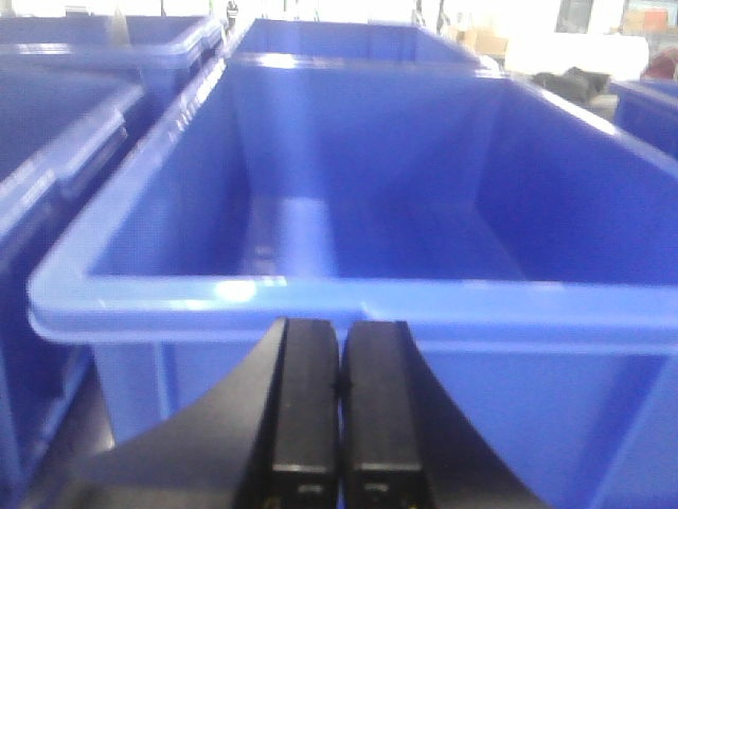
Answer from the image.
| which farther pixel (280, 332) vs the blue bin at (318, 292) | The blue bin at (318, 292). |
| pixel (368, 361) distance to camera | 100 mm. |
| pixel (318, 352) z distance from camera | 107 mm. |
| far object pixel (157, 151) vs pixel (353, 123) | Pixel (353, 123). |
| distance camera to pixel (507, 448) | 236 mm. |
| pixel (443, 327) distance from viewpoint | 186 mm. |
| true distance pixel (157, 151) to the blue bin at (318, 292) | 170 mm. |
